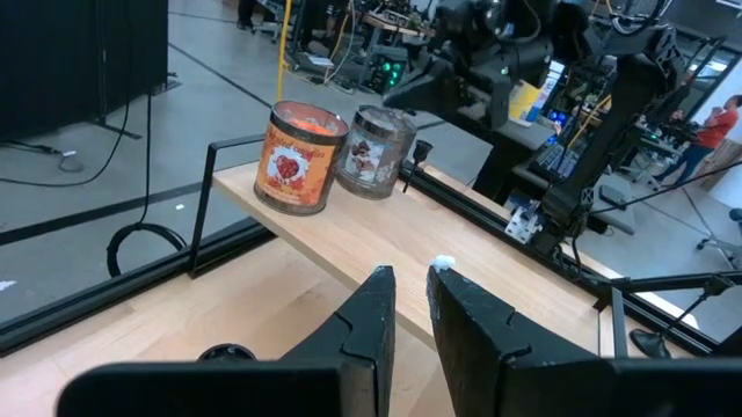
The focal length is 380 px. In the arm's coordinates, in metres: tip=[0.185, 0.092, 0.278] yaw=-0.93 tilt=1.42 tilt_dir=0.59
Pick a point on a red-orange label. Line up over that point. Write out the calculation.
Red-orange label: pixel (295, 160)
Spot straight below the gripper: below the picture
Offset right in the picture ≈ -0.060 m
Offset up in the picture ≈ 0.232 m
Picture right, in the arm's axes = (cos(yaw), sin(yaw)) = (cos(-0.93), sin(-0.93)) = (0.598, -0.802)
Picture up, in the arm's axes = (-sin(yaw), cos(yaw)) = (0.802, 0.598)
Move = offset right * picture right + offset up * picture up = -0.060 * (0.598, -0.802) + 0.232 * (0.802, 0.598) = (0.150, 0.187) m
Goal = tip + move = (0.185, 0.092) + (0.150, 0.187) = (0.335, 0.279) m
Length of the move = sqrt(0.150^2 + 0.187^2) = 0.240 m
Lined up to begin with (within 0.02 m)? 0.240 >= 0.02, so no
